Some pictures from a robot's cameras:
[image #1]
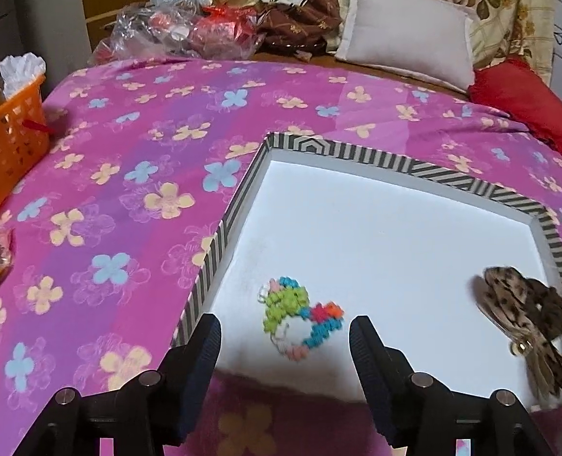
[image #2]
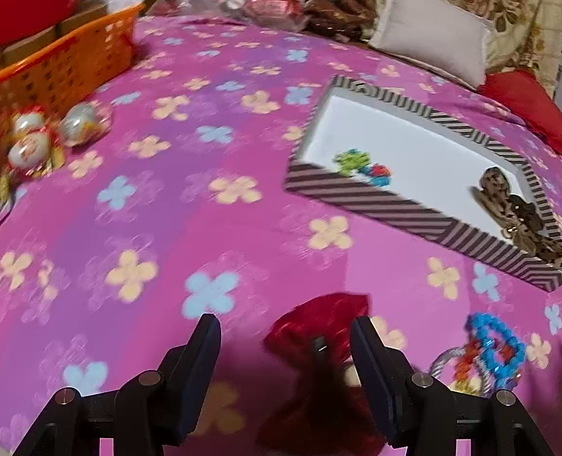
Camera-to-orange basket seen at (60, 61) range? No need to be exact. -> 10 in
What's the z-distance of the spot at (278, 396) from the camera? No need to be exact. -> 6 in
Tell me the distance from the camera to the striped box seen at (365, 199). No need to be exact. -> 10 in
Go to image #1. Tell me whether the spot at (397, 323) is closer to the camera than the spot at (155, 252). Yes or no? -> yes
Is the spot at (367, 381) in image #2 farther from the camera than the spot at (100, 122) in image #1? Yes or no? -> no
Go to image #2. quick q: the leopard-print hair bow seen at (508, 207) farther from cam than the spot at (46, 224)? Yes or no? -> yes
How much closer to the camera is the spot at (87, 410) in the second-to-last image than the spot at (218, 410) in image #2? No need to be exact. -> 3 in
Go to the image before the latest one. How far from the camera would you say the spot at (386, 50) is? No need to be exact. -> 26 in
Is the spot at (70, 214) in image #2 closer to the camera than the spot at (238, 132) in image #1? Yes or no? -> yes
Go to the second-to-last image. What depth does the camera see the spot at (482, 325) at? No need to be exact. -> 8 in
